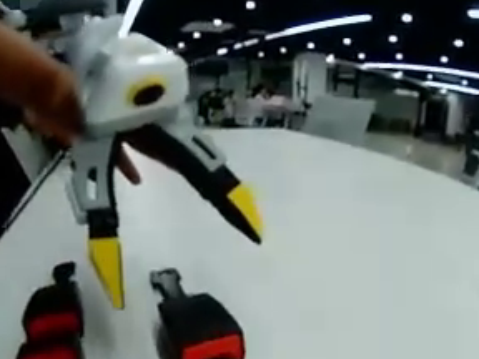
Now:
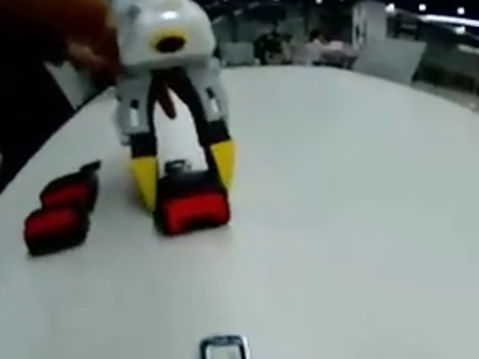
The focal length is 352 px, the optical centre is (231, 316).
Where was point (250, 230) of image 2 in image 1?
out of view
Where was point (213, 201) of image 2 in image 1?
[230, 342]
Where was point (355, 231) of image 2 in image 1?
[365, 356]
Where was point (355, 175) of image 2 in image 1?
[346, 278]
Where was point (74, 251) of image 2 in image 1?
out of view
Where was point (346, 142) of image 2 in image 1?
[325, 232]
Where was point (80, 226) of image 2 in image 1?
out of view
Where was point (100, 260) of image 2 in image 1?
out of view
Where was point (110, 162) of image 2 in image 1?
[84, 261]
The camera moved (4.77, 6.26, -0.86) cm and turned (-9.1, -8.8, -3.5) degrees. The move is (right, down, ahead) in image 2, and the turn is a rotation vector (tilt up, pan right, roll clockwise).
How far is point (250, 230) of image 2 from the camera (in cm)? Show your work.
Same point in image 1: out of view, so can't triangulate
Estimated depth ≈ 25.6 cm
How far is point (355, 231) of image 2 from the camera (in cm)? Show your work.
Same point in image 1: (365, 356)
Lens distortion: too large to triangulate
Estimated depth ≈ 24.9 cm
